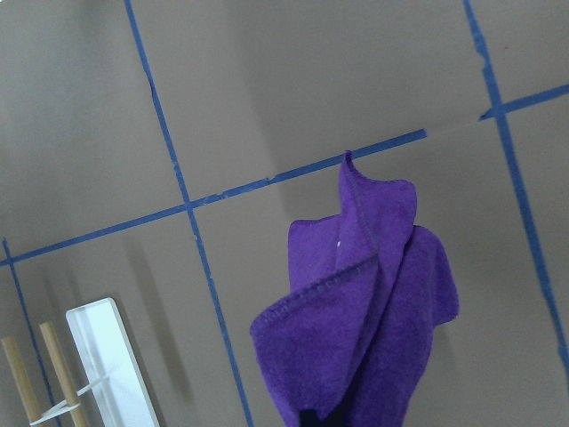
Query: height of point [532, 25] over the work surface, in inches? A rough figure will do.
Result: about 0 in
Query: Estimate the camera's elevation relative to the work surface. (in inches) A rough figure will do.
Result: about 19 in
